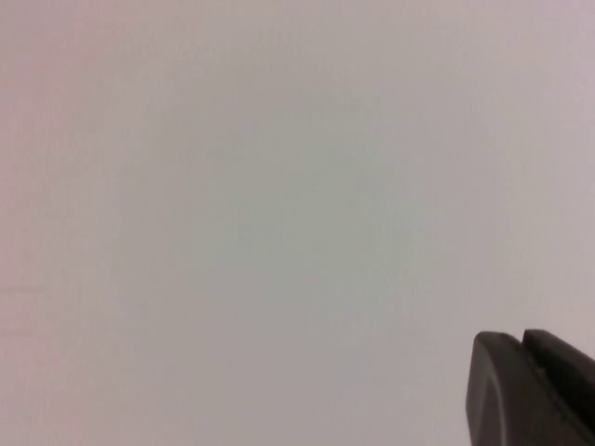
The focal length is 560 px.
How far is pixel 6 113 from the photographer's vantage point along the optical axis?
0.34m

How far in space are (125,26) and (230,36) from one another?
6.3cm

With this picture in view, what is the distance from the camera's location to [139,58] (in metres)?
0.34

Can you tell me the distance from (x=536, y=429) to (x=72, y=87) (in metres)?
0.33

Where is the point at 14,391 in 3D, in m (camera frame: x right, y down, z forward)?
(-0.178, 0.102, 0.356)

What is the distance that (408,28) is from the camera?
0.34 m

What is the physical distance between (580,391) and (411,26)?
295 mm

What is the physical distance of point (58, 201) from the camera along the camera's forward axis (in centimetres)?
34.8

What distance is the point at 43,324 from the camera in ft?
1.16

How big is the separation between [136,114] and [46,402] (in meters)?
0.19

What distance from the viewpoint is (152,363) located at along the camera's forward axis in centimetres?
35.7

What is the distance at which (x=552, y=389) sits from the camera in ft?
0.30

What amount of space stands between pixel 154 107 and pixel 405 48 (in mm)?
156

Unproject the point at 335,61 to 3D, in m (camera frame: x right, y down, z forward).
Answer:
(0.022, -0.102, 0.345)

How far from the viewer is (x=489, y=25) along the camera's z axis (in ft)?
1.13

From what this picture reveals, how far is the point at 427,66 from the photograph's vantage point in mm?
346

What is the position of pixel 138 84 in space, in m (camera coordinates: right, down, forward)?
(-0.097, -0.087, 0.343)

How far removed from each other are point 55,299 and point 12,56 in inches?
5.87
